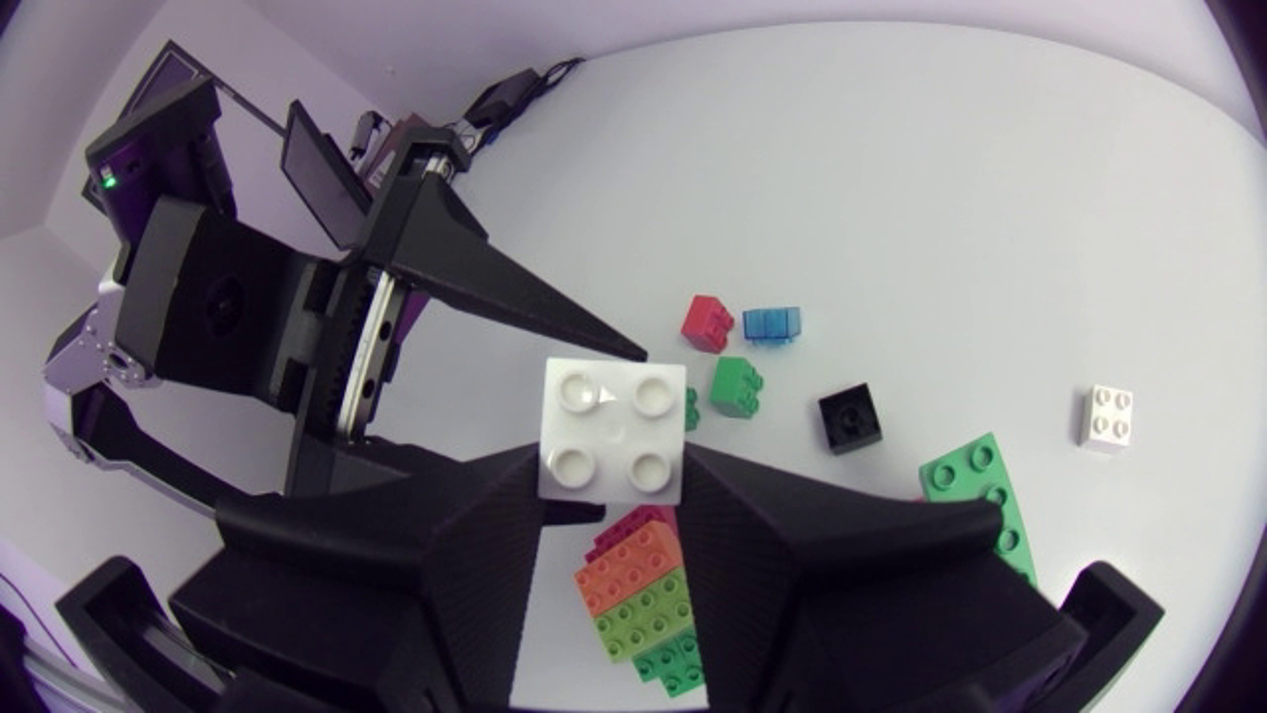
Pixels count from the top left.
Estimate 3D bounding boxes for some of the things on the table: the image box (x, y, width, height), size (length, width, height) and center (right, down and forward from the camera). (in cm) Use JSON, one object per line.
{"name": "black toy brick", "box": [820, 382, 63, 74], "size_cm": [3.4, 3.2, 2.1], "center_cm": [12.8, 4.1, 24.1]}
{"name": "blue translucent toy brick", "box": [742, 307, 60, 38], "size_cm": [3.6, 2.2, 2.9], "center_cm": [9.6, -1.5, 29.2]}

